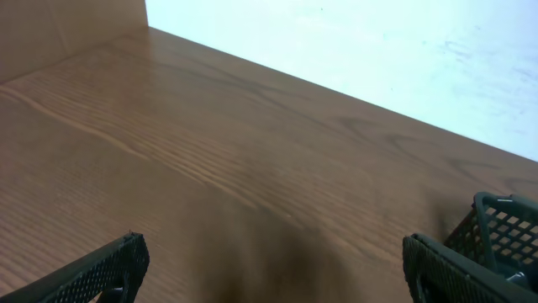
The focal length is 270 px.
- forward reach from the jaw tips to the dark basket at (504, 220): 17.1 cm.
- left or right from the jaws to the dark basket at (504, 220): Right.
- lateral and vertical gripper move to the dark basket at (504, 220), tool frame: Right by 26.5 cm; down by 13.3 cm.
